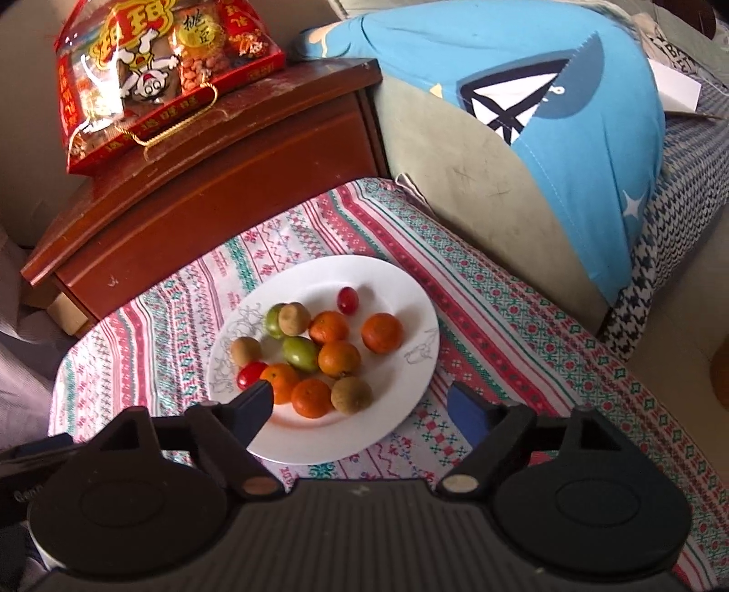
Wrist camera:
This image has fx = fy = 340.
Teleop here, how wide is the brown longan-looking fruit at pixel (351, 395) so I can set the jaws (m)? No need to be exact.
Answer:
about 0.03 metres
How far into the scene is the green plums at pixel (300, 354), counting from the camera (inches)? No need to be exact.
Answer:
about 10 inches
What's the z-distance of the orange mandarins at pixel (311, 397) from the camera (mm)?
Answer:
about 233 millimetres
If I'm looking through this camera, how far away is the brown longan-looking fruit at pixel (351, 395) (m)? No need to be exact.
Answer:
about 0.23 metres
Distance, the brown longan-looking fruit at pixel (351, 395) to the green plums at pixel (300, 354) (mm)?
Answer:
about 56 millimetres
